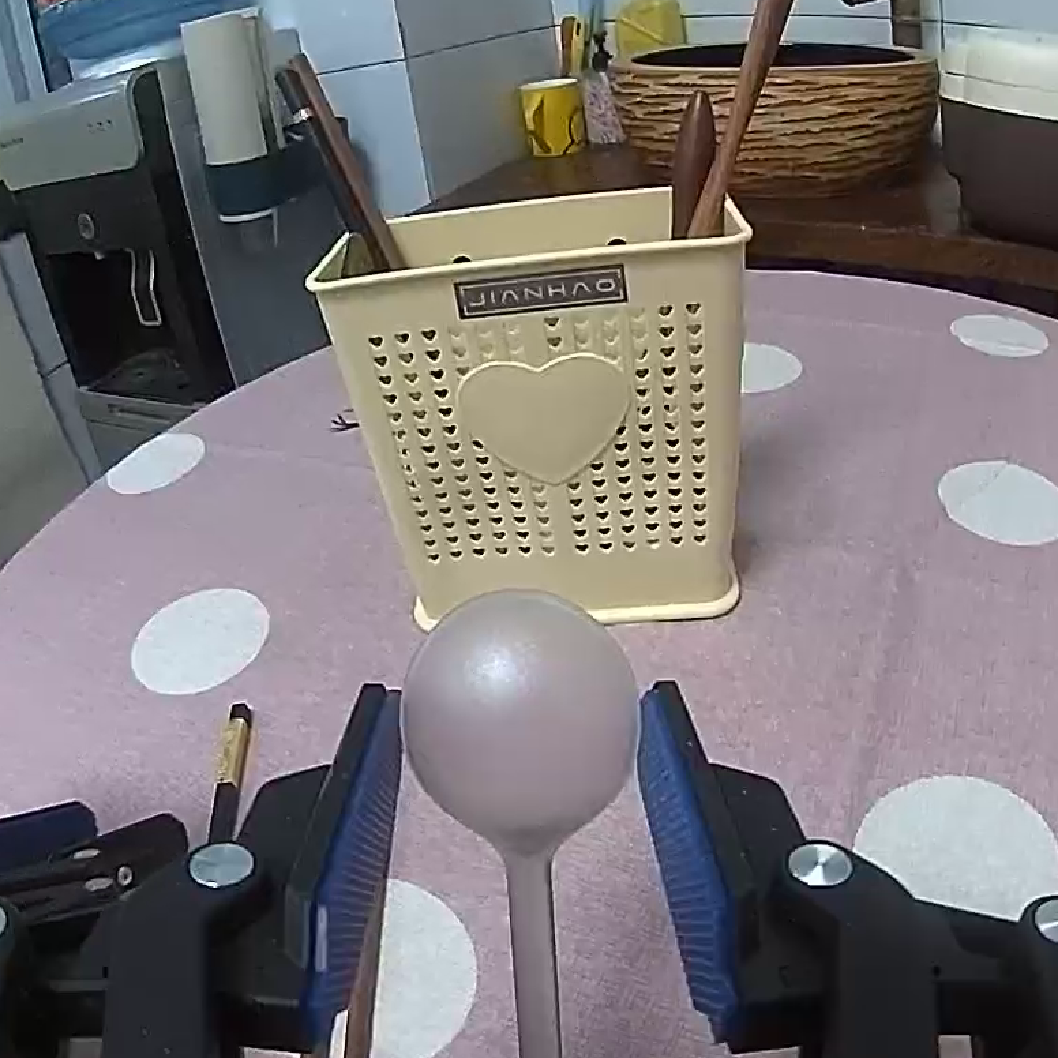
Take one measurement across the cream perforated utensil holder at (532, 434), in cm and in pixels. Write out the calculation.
Physical size: about 13.0 cm
Edge pixels: (356, 415), (739, 400)
Apparent size = sqrt((739 - 356)^2 + (415 - 400)^2) = 383 px
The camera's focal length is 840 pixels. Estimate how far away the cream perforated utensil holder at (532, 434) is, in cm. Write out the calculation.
Depth = focal length * physical size / apparent size = 840 * 13.0 / 383 = 28.5 cm
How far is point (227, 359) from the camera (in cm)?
95.7
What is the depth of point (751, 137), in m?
0.746
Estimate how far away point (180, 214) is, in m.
0.840
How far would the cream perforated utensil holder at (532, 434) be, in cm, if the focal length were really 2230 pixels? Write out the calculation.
Depth = focal length * physical size / apparent size = 2230 * 13.0 / 383 = 75.7 cm
